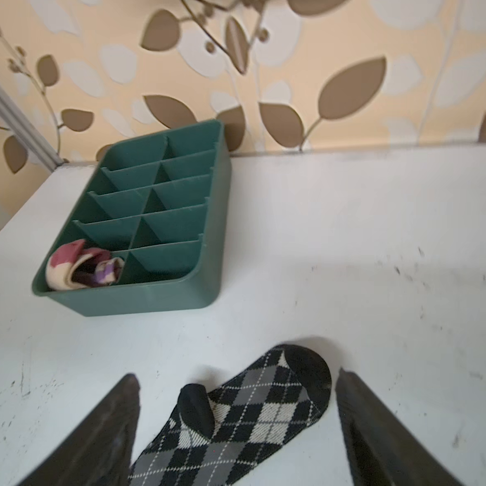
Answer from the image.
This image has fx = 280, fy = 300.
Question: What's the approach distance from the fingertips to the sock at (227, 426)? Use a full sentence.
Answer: In the pointing direction, the distance still to close between the jaws and the sock at (227, 426) is 10.0 cm.

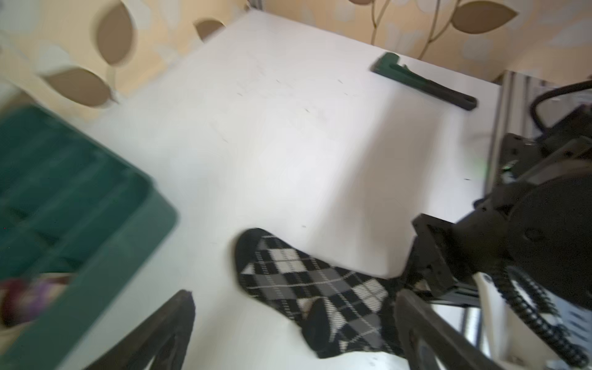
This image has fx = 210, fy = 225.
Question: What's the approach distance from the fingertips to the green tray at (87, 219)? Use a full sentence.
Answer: In the pointing direction, the distance still to close between the jaws and the green tray at (87, 219) is 14.4 cm.

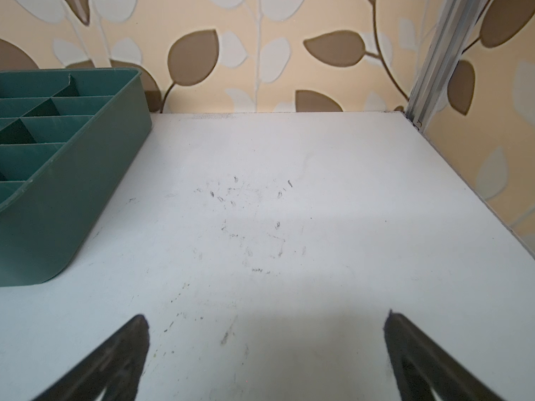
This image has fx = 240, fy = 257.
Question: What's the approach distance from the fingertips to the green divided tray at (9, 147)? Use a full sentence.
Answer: In the pointing direction, the distance still to close between the jaws and the green divided tray at (9, 147) is 18.0 cm.

